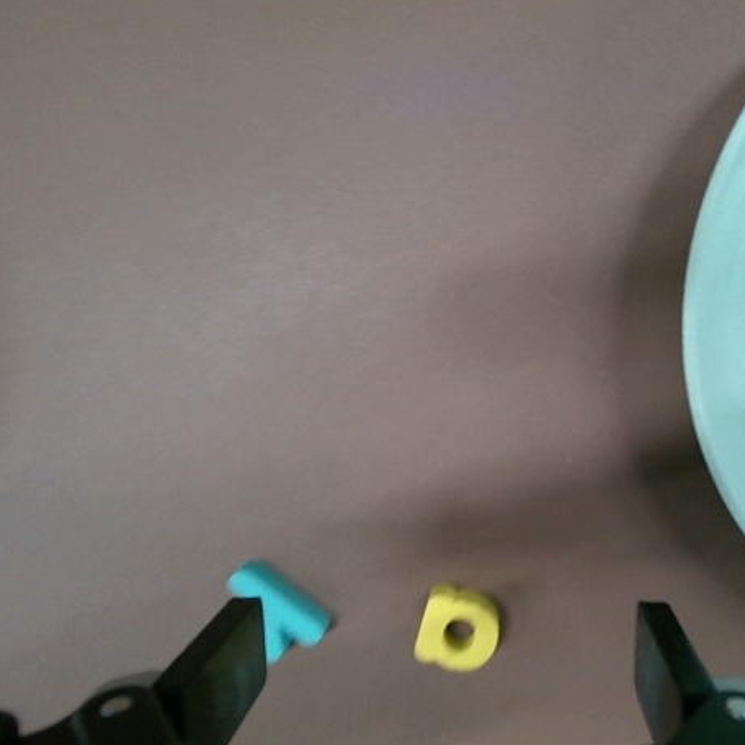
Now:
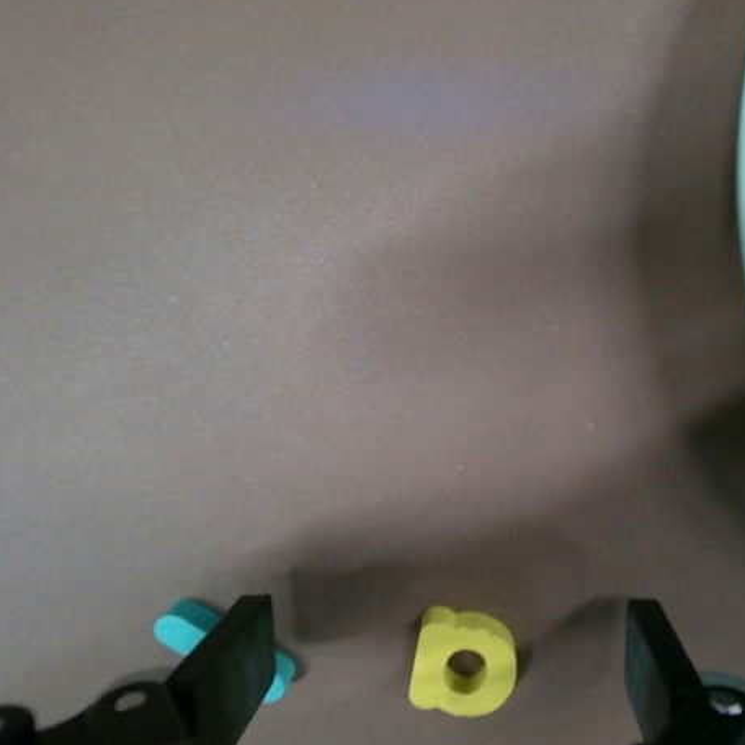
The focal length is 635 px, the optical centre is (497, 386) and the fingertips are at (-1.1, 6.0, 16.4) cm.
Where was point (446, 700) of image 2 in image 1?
[442, 656]
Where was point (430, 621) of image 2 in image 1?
[436, 594]
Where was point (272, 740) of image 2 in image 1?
[306, 678]
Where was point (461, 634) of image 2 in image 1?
[458, 607]
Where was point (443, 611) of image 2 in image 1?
[446, 588]
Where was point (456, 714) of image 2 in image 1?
[449, 669]
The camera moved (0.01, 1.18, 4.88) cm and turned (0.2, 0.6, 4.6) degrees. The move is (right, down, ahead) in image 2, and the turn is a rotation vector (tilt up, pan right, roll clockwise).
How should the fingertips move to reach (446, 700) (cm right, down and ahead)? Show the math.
In image 1: (442, 656)
Lens distortion: small
With the camera's turn undone = (442, 656) rotated by (-0.2, -0.6, -4.6) degrees = (457, 663)
Shift in y = 663 - 700 = -37 px
Pixels from centre = 663 - 386 = 277 px
Depth = (focal length * move down - pixels from centre * move ahead) / shift = (635 * 1.18 - 277 * 4.88) / (-37) = (749.3 - 1351.76) / (-37) = -602.46 / (-37) = 16.3 cm
Right of the camera = (x - centre x) * depth / focal length = (446 - 497) * 16.3 / 635 = -1.3 cm
Down from the camera = (y - centre y) * depth / focal length = (700 - 386) * 16.3 / 635 = 8.1 cm
Offset = (right, down, depth) - fingertips = (-1.3, 8.1, 16.3) - (-1.1, 6.0, 16.4) = (-0.2, 2.1, -0.1) cm
Between the fingers? no
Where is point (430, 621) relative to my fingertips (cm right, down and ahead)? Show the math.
In image 1: (436, 594)
Lens distortion: small
With the camera's turn undone = (436, 594) rotated by (-0.2, -0.6, -4.6) degrees = (446, 601)
Shift in y = 601 - 621 = -20 px
Pixels from centre = 601 - 386 = 215 px
Depth = (focal length * move down - pixels from centre * move ahead) / shift = (635 * 1.18 - 215 * 4.88) / (-20) = (749.3 - 1049.2) / (-20) = -299.9 / (-20) = 15.0 cm
Right of the camera = (x - centre x) * depth / focal length = (430 - 497) * 15.0 / 635 = -1.6 cm
Down from the camera = (y - centre y) * depth / focal length = (621 - 386) * 15.0 / 635 = 5.6 cm
Offset = (right, down, depth) - fingertips = (-1.6, 5.6, 15.0) - (-1.1, 6.0, 16.4) = (-0.5, -0.4, -1.4) cm
Between the fingers? yes
